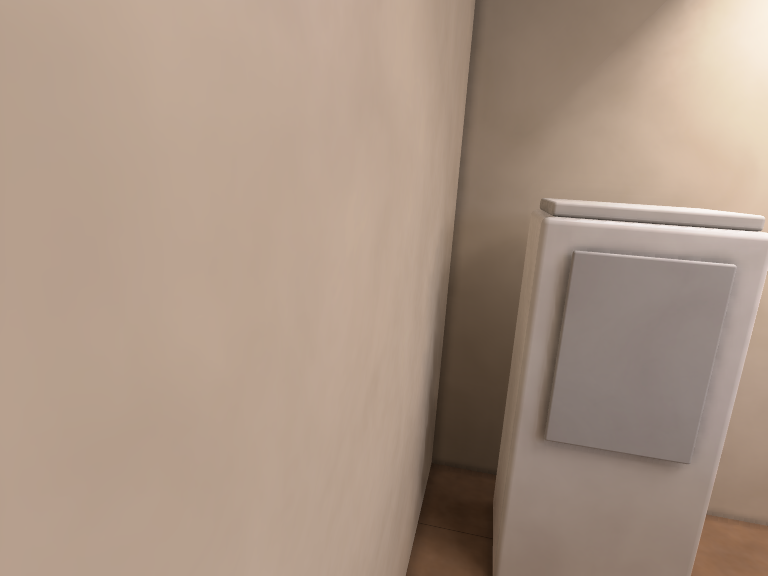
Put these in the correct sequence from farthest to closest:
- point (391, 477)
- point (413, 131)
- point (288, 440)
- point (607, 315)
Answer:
point (607, 315) > point (391, 477) > point (413, 131) > point (288, 440)

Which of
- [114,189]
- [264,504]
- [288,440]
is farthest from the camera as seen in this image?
[288,440]

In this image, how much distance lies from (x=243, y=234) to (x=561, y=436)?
4.214 ft

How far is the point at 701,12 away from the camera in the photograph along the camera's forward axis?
1.576 m

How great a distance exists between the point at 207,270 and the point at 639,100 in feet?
6.085

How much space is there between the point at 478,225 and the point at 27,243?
1.818 metres

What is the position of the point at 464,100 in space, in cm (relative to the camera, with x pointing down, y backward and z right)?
(-69.1, -173.7, 29.7)

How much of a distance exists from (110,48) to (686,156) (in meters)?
1.942

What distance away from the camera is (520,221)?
1846 millimetres

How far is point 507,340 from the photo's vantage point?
77.00 inches

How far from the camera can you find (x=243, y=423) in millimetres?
310

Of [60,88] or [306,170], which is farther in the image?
[306,170]

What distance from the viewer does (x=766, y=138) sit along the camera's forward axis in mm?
1609

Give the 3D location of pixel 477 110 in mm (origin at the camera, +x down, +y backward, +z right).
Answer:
(-677, -1796, 356)

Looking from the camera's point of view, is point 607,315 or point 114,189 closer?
point 114,189

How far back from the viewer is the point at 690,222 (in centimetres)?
119.0

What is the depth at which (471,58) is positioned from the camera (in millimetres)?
1763

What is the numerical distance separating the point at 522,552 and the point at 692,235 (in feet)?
3.457

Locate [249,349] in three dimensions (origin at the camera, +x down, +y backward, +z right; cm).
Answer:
(4.0, -30.7, -8.8)

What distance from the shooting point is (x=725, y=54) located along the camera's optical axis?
5.202ft

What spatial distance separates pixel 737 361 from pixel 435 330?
83.7cm

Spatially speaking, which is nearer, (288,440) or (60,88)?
(60,88)

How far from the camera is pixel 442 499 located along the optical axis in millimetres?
1911
